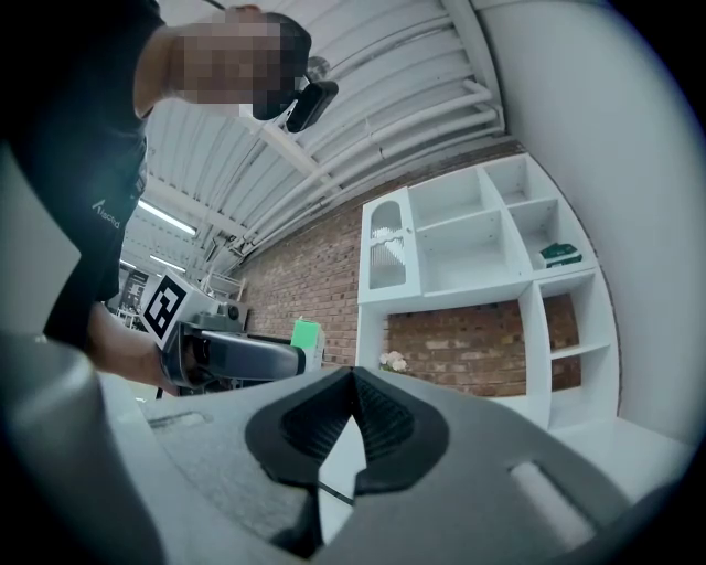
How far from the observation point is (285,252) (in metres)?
2.259

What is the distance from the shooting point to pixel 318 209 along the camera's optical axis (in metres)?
1.984

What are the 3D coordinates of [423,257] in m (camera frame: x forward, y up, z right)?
(0.783, 0.110, 0.342)

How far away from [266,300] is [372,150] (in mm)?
2163

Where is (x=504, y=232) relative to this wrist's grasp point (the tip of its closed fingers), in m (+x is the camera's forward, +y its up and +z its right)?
(0.460, 0.261, 0.665)

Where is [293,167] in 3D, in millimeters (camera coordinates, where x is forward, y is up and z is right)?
(1793, 1416, -750)

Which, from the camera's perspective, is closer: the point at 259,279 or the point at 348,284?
the point at 348,284

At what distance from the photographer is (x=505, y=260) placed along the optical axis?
0.630 meters

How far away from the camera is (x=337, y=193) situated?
1687 mm

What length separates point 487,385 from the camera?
590 mm

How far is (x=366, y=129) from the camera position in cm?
111.0

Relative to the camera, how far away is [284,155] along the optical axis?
4.812 feet

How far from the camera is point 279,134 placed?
131.9cm

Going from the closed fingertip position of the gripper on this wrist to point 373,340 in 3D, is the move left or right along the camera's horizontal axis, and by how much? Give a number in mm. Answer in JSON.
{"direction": "right", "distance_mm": 111}

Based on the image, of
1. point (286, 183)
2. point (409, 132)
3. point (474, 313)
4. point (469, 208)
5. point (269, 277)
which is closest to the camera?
point (474, 313)

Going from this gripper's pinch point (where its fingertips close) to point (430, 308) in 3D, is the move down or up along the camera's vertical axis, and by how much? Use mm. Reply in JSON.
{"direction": "down", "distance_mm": 93}

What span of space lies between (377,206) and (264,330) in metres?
1.904

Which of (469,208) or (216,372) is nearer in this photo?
(216,372)

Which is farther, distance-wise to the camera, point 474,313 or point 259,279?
point 259,279

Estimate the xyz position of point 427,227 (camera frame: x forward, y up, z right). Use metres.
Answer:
(0.734, 0.247, 0.349)

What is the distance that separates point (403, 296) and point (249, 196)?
2752mm

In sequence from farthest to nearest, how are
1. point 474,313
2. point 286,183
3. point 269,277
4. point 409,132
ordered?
point 269,277 → point 286,183 → point 409,132 → point 474,313

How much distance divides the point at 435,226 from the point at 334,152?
1.639 metres

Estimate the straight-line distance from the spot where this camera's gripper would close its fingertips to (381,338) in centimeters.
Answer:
88.5

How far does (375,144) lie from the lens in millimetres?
1176

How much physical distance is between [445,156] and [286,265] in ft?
7.094

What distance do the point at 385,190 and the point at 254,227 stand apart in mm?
1933
